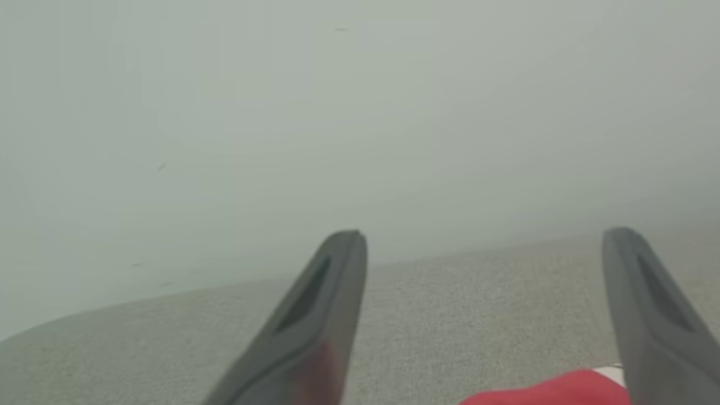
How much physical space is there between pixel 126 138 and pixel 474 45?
1.174 feet

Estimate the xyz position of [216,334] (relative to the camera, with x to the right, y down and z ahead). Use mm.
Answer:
(-94, 89, 438)

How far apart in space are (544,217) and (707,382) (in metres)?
0.605

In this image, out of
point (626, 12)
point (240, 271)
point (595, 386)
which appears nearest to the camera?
point (595, 386)

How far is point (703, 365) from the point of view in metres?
0.066

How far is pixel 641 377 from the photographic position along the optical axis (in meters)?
0.076

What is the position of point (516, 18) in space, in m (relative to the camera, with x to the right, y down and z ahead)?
(0.150, -0.181, 0.568)

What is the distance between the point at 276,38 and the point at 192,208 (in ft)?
0.672

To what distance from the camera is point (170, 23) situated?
0.610m

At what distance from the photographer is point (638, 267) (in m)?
0.086

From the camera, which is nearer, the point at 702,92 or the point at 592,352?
the point at 592,352

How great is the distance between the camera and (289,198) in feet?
2.200

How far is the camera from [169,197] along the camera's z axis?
0.685m

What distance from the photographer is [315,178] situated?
658mm

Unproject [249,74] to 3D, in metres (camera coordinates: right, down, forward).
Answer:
(-0.103, -0.125, 0.622)

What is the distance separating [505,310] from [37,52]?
1.672 ft

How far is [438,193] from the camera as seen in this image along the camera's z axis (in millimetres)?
649

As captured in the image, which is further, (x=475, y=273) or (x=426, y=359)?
(x=475, y=273)

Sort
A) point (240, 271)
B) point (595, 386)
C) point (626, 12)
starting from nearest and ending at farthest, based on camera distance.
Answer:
point (595, 386), point (626, 12), point (240, 271)

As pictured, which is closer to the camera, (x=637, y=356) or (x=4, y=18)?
(x=637, y=356)

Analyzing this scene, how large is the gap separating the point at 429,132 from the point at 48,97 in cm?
36.6

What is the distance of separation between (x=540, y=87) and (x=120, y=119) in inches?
16.41

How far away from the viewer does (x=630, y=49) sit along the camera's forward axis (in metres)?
0.565
